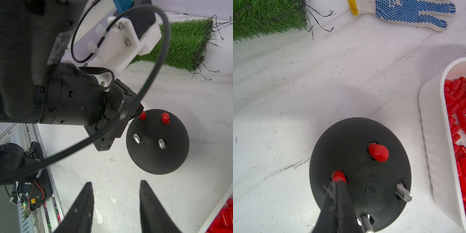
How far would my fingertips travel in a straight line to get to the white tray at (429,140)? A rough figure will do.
19cm.
